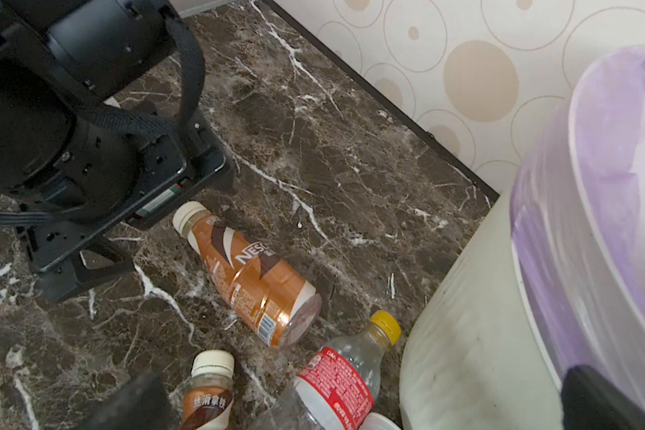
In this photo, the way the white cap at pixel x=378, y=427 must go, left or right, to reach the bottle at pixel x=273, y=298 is left.
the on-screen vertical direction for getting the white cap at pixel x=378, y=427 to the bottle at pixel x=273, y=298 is up
